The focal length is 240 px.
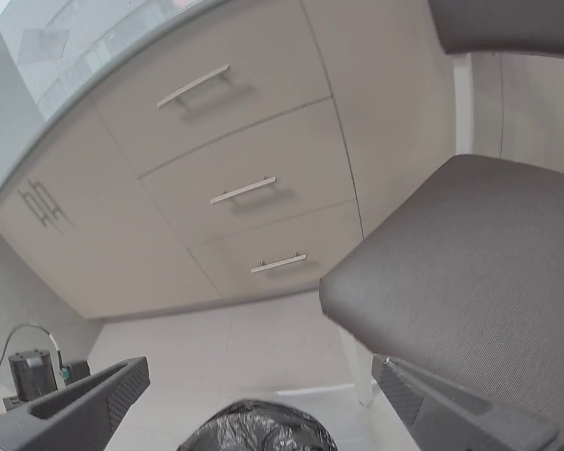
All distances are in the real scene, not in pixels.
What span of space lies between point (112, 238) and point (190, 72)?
506mm

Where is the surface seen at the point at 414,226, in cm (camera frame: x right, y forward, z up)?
(14.7, 25.2, 0.0)

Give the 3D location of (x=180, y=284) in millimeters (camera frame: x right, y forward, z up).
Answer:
(-317, 702, -184)

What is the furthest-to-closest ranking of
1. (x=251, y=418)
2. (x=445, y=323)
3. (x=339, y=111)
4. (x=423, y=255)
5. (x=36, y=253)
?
1. (x=36, y=253)
2. (x=339, y=111)
3. (x=251, y=418)
4. (x=423, y=255)
5. (x=445, y=323)

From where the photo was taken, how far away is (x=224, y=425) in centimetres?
30.4

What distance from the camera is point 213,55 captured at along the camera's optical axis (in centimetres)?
35.9

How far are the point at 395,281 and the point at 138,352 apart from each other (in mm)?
1009

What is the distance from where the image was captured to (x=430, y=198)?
11.18 inches

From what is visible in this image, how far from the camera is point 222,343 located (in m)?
0.721

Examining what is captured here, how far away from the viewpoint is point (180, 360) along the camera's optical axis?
27.85 inches

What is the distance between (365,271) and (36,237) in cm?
100.7

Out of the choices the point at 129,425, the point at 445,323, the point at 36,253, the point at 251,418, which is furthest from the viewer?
the point at 36,253

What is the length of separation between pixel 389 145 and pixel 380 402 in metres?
0.565

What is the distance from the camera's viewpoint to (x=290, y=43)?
35.3 cm

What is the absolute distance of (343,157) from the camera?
1.563ft

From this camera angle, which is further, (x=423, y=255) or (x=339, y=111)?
(x=339, y=111)

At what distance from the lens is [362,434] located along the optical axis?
1.351 feet

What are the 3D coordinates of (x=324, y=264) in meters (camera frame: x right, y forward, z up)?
(0.116, 0.649, -0.105)

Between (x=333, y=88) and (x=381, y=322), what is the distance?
39.0cm

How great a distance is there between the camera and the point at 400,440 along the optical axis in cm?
37.5

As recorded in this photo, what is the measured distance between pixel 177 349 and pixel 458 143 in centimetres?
97.9

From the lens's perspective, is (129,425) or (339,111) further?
(129,425)

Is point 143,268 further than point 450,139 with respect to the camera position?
Yes
